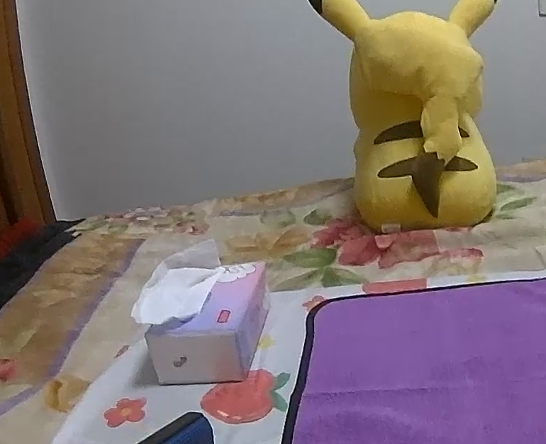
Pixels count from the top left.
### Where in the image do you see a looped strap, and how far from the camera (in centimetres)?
Looped strap not found.

